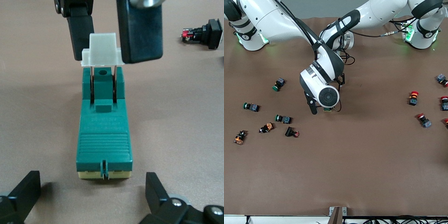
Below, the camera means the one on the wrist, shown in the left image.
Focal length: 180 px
Q1. Robot, how far up or down in your own frame do you need to shift to line up with the load switch at (103, 135) in centimetres?
A1. Up by 4.6 cm.

Q2. If I wanted my jaws lined up with the load switch at (103, 135), how far would I slide sideways in centimetres?
A2. Right by 1.0 cm.

